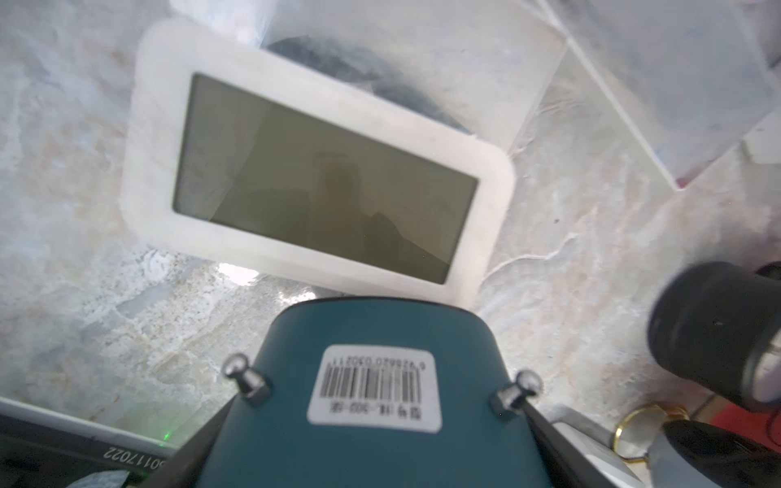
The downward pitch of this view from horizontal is 72 degrees.
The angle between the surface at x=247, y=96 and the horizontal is 2 degrees.
